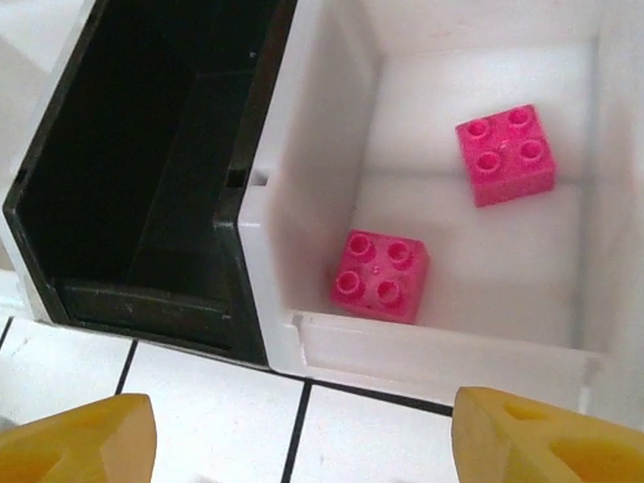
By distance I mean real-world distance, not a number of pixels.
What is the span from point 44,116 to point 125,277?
91mm

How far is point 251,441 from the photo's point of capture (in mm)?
220

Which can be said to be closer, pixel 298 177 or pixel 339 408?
pixel 298 177

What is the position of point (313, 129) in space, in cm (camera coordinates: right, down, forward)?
(-0.3, -4.2, 19.2)

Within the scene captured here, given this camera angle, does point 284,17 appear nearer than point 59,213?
Yes

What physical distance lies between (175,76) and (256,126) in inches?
5.67

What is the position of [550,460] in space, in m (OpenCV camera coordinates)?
(0.029, 0.028, 0.067)

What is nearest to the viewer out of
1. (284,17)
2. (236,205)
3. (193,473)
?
(236,205)

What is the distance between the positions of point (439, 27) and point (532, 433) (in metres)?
0.211

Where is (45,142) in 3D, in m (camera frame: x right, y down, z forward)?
(-0.125, -0.045, 0.220)

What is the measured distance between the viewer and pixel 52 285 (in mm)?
226

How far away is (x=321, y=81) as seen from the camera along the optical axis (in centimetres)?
19.6

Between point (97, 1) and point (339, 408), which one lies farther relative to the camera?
point (97, 1)

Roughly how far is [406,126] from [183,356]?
0.156 m

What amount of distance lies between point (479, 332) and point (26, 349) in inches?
9.77

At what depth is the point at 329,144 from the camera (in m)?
0.207

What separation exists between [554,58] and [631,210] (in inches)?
5.10

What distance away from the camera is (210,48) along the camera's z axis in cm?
28.5

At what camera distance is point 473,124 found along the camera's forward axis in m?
0.211

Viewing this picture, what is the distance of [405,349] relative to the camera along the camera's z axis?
0.555 ft

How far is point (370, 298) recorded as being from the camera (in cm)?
20.1

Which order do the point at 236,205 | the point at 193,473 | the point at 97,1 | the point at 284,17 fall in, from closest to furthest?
the point at 236,205, the point at 284,17, the point at 193,473, the point at 97,1

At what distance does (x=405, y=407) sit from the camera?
20.4 centimetres
